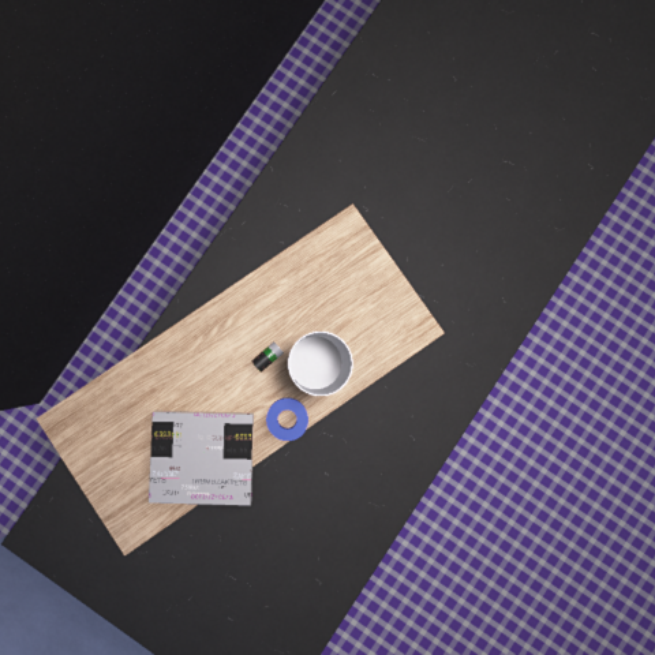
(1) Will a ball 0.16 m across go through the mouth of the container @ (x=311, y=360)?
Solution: No.
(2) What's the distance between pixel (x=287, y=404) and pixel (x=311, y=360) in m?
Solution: 0.08 m.
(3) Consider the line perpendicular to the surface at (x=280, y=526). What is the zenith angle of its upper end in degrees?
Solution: 0 deg.
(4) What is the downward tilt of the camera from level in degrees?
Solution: 84 deg.
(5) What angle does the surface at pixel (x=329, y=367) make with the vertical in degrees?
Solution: 90 deg.
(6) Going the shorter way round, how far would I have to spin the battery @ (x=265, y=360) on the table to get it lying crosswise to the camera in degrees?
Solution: 41 deg.
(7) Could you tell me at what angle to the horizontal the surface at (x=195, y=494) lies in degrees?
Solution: 0 deg.
